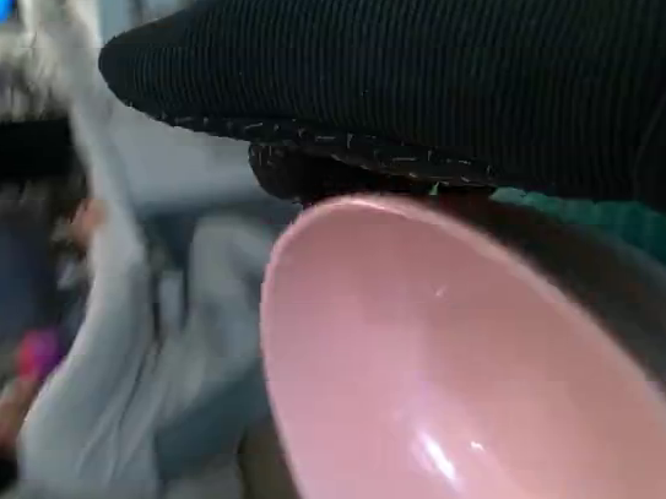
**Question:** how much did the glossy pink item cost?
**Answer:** Can't tell its price from a photo.

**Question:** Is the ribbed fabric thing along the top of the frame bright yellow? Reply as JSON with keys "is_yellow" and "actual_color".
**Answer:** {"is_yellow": false, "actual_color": "black"}

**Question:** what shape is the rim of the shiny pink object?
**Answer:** Curved, like a rounded oval

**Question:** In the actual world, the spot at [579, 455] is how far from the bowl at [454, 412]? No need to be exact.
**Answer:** Approximately 0.04 m.

